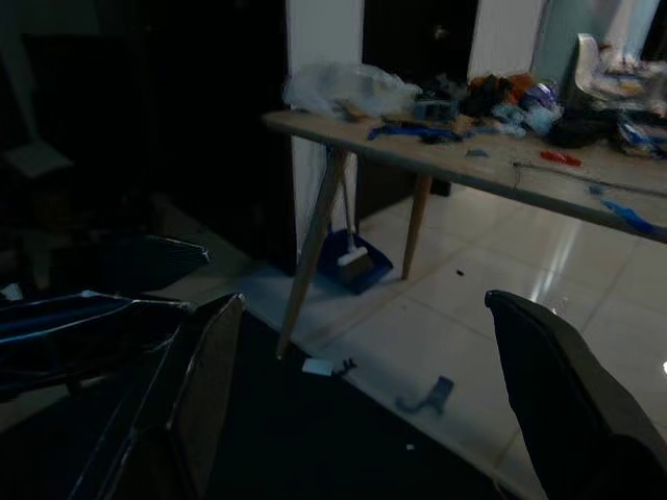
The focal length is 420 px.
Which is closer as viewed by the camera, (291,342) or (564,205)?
(564,205)

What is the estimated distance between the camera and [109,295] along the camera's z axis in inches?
5.30

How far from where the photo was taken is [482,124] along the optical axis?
2.768 feet

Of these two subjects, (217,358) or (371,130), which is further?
(371,130)

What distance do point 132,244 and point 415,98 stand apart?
0.841 meters

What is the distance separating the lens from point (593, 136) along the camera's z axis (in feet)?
2.418

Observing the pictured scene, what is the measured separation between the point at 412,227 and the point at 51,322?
1303mm

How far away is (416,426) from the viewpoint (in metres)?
1.007

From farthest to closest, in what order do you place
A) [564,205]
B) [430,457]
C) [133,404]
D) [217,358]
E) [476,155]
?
1. [430,457]
2. [476,155]
3. [564,205]
4. [217,358]
5. [133,404]

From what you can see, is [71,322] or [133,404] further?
[71,322]

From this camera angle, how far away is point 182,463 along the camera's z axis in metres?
0.072

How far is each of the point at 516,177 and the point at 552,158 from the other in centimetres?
11.6

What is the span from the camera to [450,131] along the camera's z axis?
78.6 centimetres

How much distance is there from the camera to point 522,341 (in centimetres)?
9.0

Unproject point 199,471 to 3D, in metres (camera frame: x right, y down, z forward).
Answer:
(-0.025, 0.043, 0.079)

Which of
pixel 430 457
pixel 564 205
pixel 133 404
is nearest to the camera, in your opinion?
pixel 133 404

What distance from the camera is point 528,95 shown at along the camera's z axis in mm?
870

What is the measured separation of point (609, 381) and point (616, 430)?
1.3cm

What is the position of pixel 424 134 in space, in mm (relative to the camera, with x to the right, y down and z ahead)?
(166, -200, 774)

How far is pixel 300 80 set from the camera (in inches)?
35.11

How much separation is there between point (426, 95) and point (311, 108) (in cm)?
25.2

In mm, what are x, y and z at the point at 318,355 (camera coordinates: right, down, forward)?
(-46, 322, 1219)

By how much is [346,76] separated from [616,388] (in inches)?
35.78
